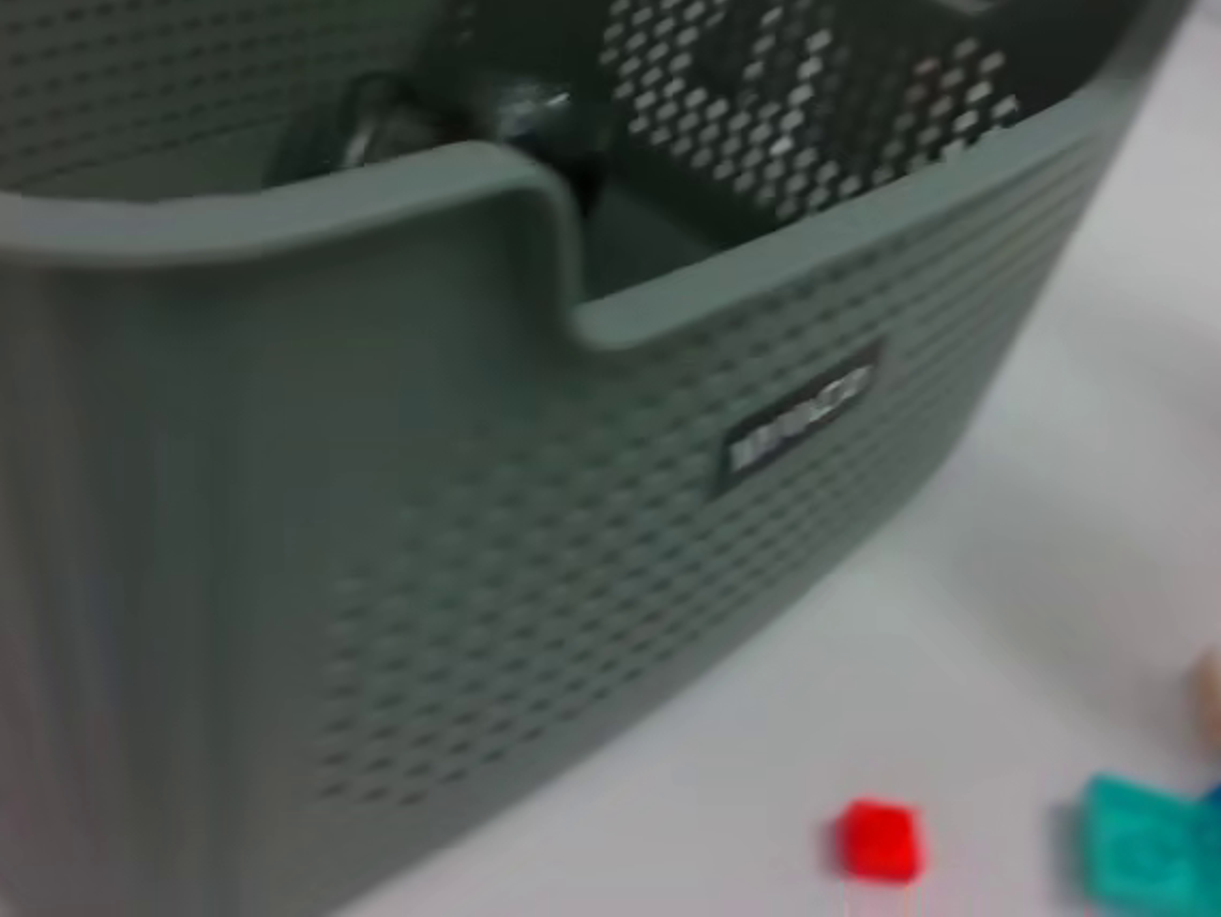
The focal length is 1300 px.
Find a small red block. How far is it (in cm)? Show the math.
Pixel: (875, 832)
Edge pixels: (838, 842), (920, 842)
Size in the image = 920 - 838 = 82 px
Actual size ≈ 1.9 cm
Distance = focal length · actual size / size in the image = 1300 · 1.9 / 82 = 30.1 cm
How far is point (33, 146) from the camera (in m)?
0.400
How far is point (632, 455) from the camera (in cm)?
23.6
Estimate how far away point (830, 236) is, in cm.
23.2
